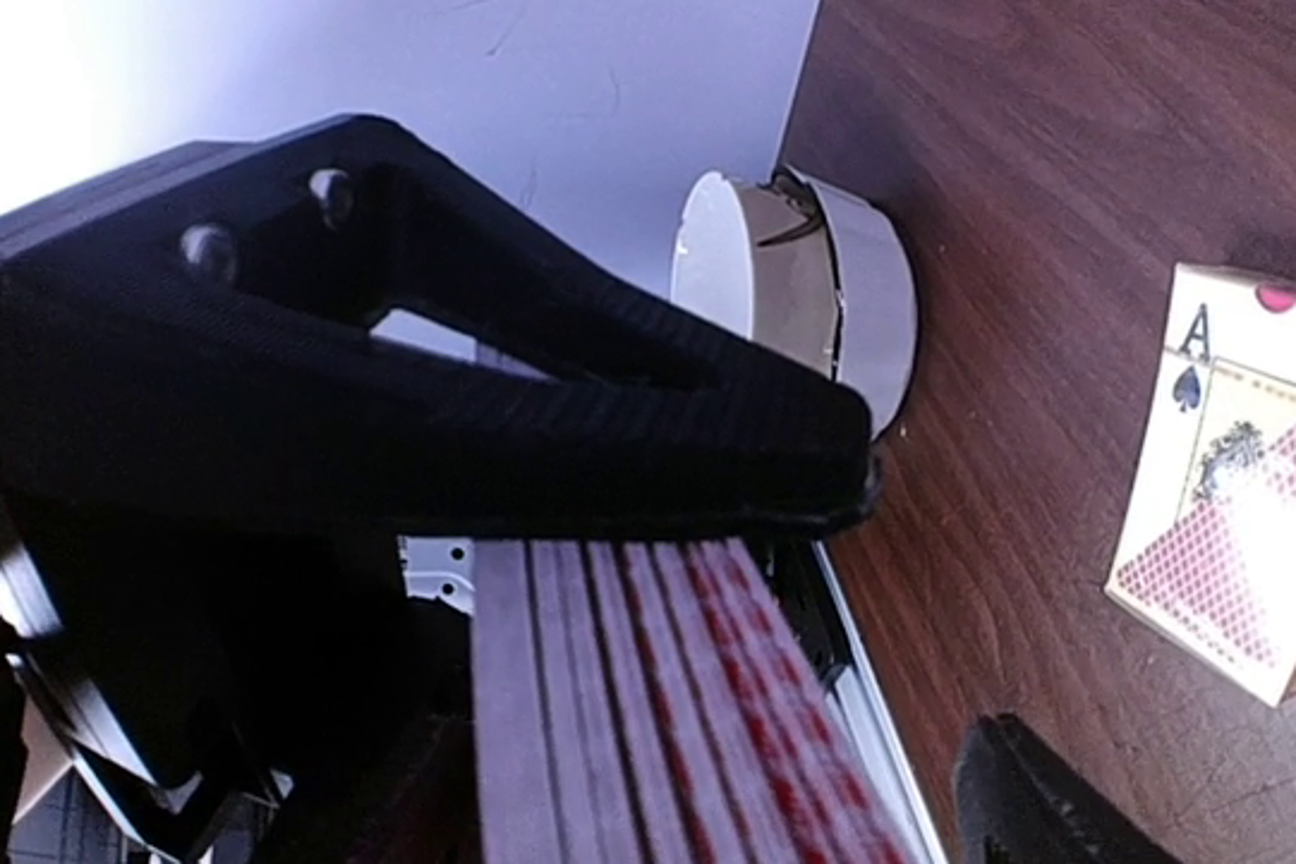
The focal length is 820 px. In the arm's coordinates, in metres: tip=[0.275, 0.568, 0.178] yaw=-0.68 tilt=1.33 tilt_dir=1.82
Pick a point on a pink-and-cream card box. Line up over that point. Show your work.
Pink-and-cream card box: pixel (1287, 386)
Where the gripper would land: (720, 768)
Offset right in the image ≈ -0.007 m (as if seen from straight overhead; perspective puts the point's pixel right of the landing spot)
Offset up in the image ≈ 0.051 m
Image right, in the arm's axes = (cos(yaw), sin(yaw)) = (cos(-0.68), sin(-0.68)) = (0.778, -0.629)
Image up, in the arm's axes = (-sin(yaw), cos(yaw)) = (0.629, 0.778)
Move = offset right * image right + offset up * image up = -0.007 * (0.778, -0.629) + 0.051 * (0.629, 0.778) = (0.027, 0.044) m
New position = tip + move = (0.275, 0.568) + (0.027, 0.044) = (0.302, 0.612) m
Length of the move = sqrt(0.027^2 + 0.044^2) = 0.052 m
Already lined up (within 0.02 m)? 0.052 >= 0.02, so no
